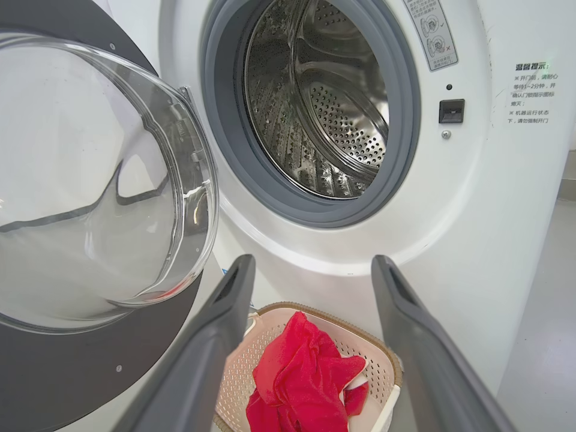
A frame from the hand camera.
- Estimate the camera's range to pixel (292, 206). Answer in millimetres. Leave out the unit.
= 479
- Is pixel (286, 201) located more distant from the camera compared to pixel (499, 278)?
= Yep
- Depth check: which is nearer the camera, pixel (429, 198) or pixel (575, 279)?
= pixel (429, 198)
